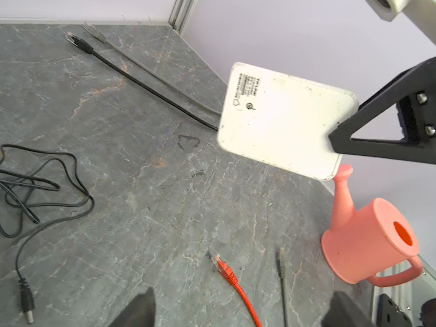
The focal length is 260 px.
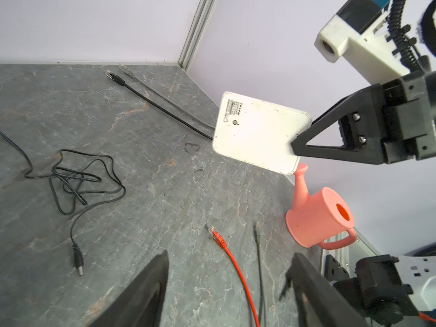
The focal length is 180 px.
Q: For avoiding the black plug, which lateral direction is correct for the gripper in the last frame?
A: right
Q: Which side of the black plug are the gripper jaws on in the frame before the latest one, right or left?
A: right
